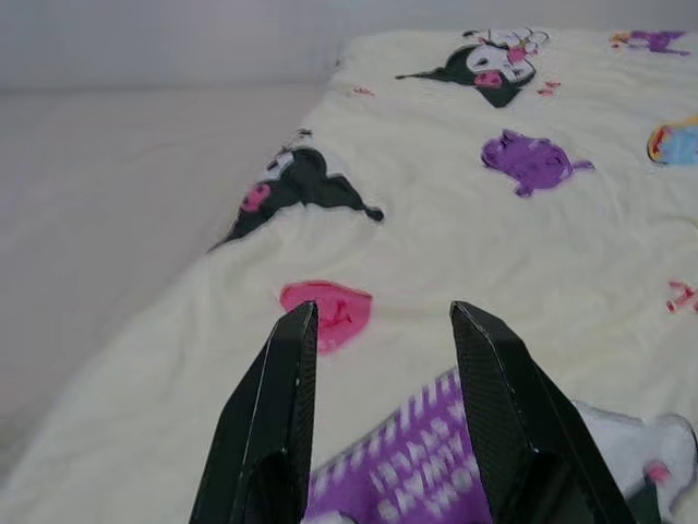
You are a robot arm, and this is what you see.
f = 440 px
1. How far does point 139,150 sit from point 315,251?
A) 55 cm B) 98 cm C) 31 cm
A)
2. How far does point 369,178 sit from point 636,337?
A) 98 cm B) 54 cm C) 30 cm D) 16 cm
C)
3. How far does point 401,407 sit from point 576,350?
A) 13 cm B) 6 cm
A)
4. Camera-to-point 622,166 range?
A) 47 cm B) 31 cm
A)
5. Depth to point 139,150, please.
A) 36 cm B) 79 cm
B)
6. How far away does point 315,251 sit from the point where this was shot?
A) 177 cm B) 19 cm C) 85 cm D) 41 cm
D)
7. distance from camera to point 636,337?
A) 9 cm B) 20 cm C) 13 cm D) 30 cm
D)
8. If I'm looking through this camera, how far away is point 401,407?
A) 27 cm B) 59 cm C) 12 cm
A)
